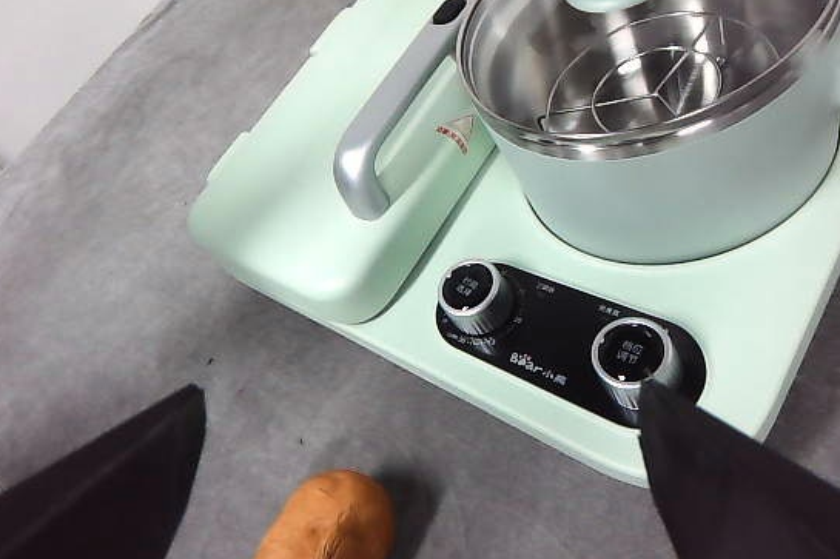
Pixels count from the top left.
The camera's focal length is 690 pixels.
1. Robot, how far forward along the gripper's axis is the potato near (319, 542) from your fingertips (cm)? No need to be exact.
Still 15 cm.
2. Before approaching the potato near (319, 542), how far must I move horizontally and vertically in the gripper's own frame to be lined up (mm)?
Go 48 mm to the left and 178 mm down.
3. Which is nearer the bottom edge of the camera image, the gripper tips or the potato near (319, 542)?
The potato near (319, 542) is nearer the bottom of the camera image than the gripper tips.
